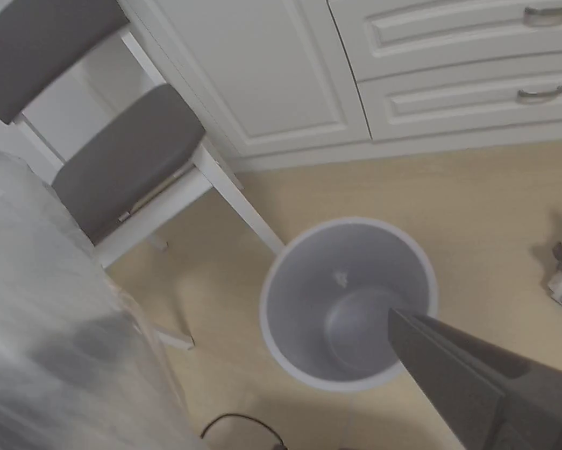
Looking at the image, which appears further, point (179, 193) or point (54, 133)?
point (54, 133)

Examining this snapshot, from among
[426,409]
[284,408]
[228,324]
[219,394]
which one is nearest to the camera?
[426,409]

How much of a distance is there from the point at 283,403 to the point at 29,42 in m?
0.910

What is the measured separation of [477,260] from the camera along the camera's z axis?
50.5cm

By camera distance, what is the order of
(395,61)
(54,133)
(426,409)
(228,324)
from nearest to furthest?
(426,409), (395,61), (228,324), (54,133)

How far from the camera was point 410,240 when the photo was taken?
347mm

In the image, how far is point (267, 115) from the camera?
26.75 inches

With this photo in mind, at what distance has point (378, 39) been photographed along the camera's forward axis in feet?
1.431

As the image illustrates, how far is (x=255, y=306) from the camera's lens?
663 mm

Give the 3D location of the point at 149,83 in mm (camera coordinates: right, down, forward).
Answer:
(-354, -377, 640)

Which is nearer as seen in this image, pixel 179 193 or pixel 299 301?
pixel 179 193

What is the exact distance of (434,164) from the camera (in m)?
0.652

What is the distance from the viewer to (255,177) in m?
0.912

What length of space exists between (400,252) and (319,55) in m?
0.405

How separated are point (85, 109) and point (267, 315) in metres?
0.921

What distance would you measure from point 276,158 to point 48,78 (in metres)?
0.648

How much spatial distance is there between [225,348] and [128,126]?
0.529 metres

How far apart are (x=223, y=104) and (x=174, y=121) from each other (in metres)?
0.338

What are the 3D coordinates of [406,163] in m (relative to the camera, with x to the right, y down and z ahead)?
(0.331, -0.151, 0.693)

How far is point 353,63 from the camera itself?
495 mm

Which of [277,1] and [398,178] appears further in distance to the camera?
[398,178]

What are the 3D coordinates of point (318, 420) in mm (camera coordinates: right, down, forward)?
(76, 367, 481)

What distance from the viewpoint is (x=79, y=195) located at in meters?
0.382
